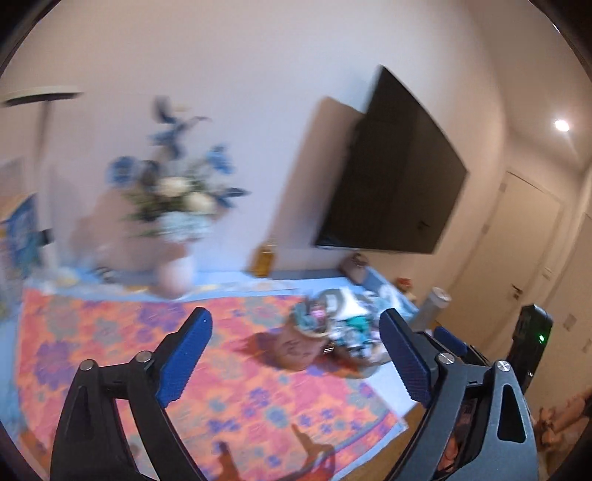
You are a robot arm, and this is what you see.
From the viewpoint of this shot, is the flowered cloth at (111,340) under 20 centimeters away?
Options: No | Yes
No
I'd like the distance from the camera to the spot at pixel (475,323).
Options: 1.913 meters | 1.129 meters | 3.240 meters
1.913 meters
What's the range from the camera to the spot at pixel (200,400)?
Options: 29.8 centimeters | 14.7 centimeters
29.8 centimeters
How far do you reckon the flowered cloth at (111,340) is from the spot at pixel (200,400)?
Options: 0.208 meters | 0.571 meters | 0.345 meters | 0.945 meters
0.208 meters
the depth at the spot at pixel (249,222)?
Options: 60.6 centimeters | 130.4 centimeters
60.6 centimeters
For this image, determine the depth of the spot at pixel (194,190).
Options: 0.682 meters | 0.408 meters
0.408 meters
